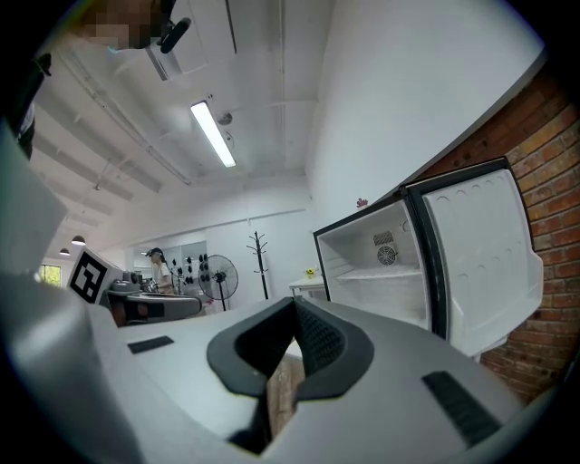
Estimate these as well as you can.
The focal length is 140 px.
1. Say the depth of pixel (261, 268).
Pixel (261, 268) lies at roughly 221 centimetres from the camera.
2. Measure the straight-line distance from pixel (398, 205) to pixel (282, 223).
The actual distance between pixel (398, 205) and pixel (282, 223) is close to 256 centimetres.
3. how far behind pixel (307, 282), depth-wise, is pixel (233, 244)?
Taking pixel (307, 282) as the reference, pixel (233, 244) is farther away by 63 centimetres.
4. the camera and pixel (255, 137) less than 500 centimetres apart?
Yes.
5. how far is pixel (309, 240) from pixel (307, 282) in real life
Measured in 3D, the distance from pixel (307, 282) to pixel (309, 240) is 97 centimetres.
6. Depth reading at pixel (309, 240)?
Pixel (309, 240) lies at roughly 277 centimetres from the camera.
